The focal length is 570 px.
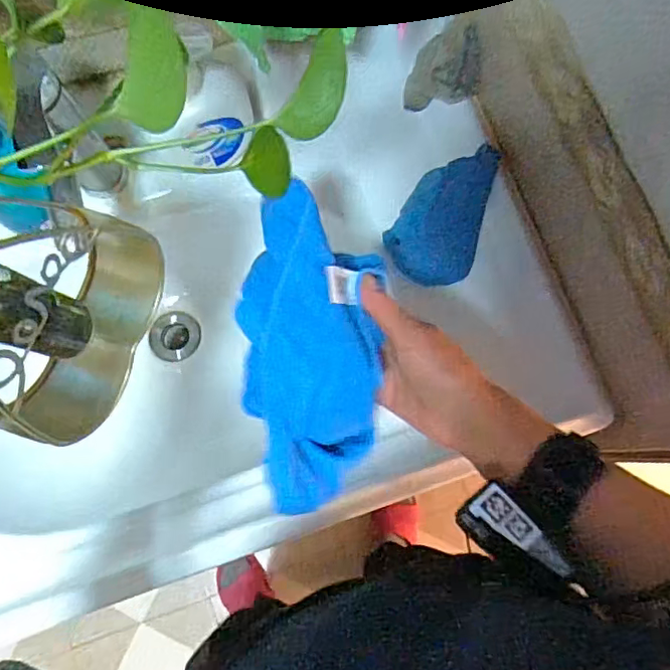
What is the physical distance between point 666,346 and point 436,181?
268 millimetres

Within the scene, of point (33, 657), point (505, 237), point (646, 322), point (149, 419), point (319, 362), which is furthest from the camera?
point (33, 657)

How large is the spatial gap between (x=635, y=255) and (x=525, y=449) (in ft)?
0.636

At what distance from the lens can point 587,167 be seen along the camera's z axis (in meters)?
0.470

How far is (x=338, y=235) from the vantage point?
1.977ft

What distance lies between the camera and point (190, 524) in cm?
52.2

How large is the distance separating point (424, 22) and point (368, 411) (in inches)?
16.68

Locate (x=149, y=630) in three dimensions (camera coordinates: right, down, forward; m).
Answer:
(-0.397, 0.631, 1.220)

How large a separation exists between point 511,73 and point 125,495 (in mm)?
605

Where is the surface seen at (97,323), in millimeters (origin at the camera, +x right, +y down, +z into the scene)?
(-162, -8, 389)

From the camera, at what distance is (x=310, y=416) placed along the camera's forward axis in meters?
0.414

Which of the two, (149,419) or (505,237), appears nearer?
(505,237)

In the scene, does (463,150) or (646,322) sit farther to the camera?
(463,150)

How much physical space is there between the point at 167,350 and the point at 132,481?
16.1 centimetres

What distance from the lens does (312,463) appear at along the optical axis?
1.412ft

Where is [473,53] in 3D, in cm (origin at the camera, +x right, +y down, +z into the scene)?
(14.2, -28.8, 58.6)

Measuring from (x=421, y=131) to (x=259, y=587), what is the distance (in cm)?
100.4

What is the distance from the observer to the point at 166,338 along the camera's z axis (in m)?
0.709

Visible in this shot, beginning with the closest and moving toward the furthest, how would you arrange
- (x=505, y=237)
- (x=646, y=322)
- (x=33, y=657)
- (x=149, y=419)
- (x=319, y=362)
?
(x=319, y=362), (x=646, y=322), (x=505, y=237), (x=149, y=419), (x=33, y=657)

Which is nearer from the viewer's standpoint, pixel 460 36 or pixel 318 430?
pixel 318 430

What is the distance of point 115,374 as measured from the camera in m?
0.380

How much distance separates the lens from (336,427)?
42.0cm

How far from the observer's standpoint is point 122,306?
38.8cm
